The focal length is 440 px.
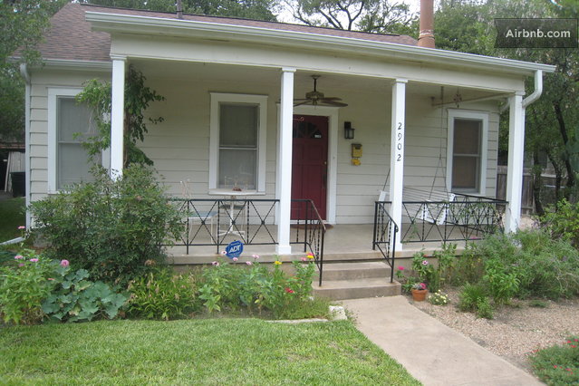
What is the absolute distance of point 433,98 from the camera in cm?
854

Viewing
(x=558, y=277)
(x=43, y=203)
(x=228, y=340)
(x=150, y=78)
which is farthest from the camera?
(x=150, y=78)

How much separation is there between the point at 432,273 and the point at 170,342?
11.7ft

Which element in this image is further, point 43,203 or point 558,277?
point 558,277

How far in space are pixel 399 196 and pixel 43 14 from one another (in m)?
5.90

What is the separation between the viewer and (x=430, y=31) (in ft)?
28.0

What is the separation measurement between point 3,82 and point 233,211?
15.4ft

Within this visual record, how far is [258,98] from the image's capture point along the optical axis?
7555 mm

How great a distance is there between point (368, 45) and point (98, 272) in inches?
164

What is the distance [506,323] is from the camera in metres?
4.79

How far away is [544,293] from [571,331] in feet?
3.92

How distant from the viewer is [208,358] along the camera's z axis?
3.34m

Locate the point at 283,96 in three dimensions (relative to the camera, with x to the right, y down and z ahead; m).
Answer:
(-0.08, -1.22, 5.54)

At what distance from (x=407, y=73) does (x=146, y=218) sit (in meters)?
3.99

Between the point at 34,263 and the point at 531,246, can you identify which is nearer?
the point at 34,263

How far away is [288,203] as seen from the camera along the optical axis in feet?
18.1

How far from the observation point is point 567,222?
653 centimetres

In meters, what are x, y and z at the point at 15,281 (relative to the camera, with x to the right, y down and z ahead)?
(-2.31, 0.75, 3.71)

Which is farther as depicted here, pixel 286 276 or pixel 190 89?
pixel 190 89

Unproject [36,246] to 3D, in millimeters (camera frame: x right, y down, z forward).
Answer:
(-3800, 797, 6613)

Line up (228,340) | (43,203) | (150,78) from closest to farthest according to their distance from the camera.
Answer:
(228,340)
(43,203)
(150,78)

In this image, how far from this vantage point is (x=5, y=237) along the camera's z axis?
7.50 meters

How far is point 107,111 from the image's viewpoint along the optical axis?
5.93 meters
